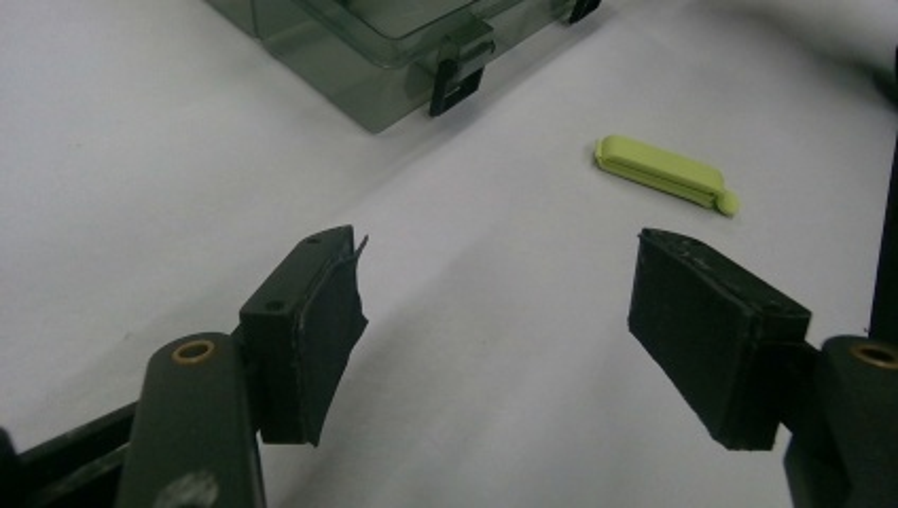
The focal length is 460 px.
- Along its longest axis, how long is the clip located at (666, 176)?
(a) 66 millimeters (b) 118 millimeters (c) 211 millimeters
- (a)
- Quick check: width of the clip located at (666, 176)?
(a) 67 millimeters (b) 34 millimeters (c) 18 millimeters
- (c)
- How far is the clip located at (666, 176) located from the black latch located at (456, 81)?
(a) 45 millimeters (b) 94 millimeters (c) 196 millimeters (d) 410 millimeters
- (b)
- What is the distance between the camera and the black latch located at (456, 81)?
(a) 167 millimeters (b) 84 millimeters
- (a)
